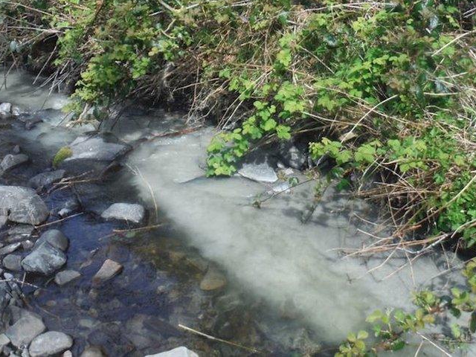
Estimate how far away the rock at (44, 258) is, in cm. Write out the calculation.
Opposite edges: (22, 260), (66, 260)
Real size ≈ 23.7 cm
Size in the image = 66 - 22 = 44 px
Focal length ≈ 660 px
Distance = focal length · real size / size in the image = 660 · 23.7 / 44 = 355.5 cm
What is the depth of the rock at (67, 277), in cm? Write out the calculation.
Opposite edges: (55, 282), (78, 271)
Real size ≈ 13.4 cm
Size in the image = √((78 - 55)² + (282 - 271)²) = 25 px
Distance = focal length · real size / size in the image = 660 · 13.4 / 25 = 353.8 cm
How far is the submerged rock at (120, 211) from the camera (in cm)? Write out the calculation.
Opposite edges: (103, 210), (144, 215)
Real size ≈ 25.1 cm
Size in the image = √((144 - 103)² + (215 - 210)²) = 41 px
Distance = focal length · real size / size in the image = 660 · 25.1 / 41 = 404.0 cm
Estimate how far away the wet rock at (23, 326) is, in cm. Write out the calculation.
Opposite edges: (11, 343), (41, 318)
Real size ≈ 18.1 cm
Size in the image = √((41 - 11)² + (343 - 318)²) = 39 px
Distance = focal length · real size / size in the image = 660 · 18.1 / 39 = 306.3 cm
